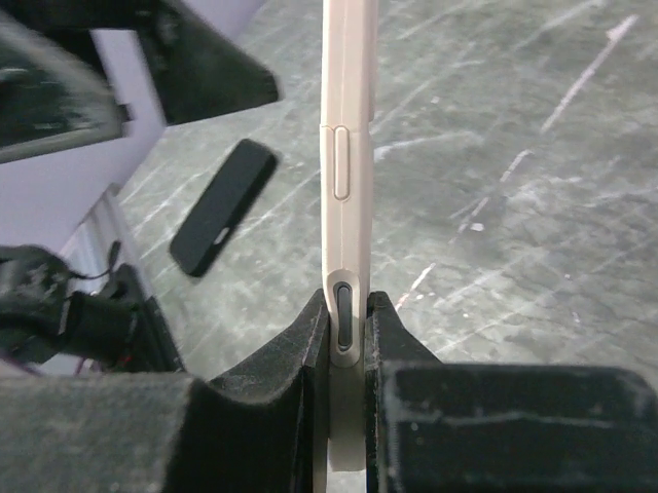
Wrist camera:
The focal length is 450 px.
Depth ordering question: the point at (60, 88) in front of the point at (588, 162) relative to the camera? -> yes
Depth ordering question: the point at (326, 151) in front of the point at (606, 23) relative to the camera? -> yes
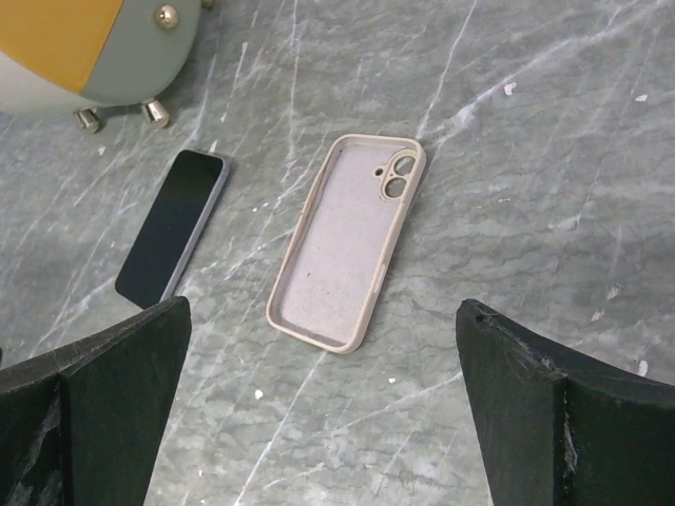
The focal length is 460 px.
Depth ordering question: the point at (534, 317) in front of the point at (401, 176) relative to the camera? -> yes
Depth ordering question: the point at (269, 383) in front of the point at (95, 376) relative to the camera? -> no
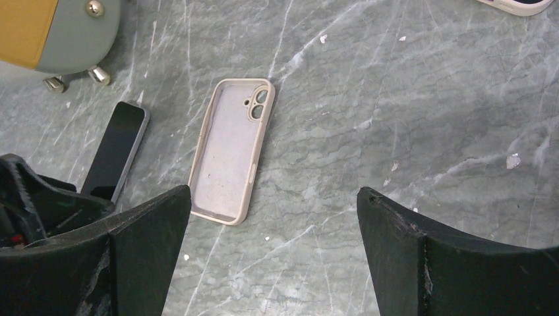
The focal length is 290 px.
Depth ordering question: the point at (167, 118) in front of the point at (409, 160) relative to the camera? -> no
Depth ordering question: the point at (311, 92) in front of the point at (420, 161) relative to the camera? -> no
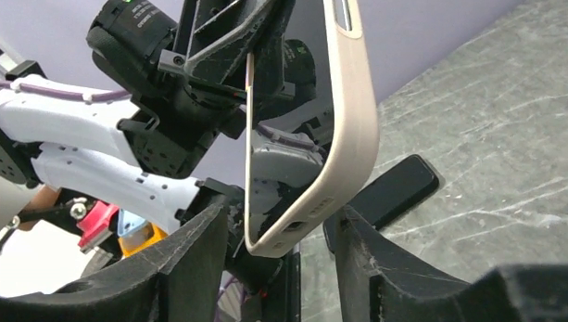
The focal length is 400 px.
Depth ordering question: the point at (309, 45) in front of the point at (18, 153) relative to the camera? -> yes
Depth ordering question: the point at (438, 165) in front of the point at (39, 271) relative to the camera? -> yes
